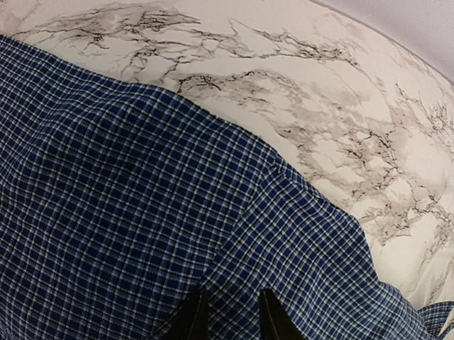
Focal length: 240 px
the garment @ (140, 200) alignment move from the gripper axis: left 4.3 cm, then up 3.3 cm
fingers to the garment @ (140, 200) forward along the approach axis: 2.7 cm
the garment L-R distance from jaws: left 4.3 cm
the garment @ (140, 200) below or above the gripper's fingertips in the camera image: above
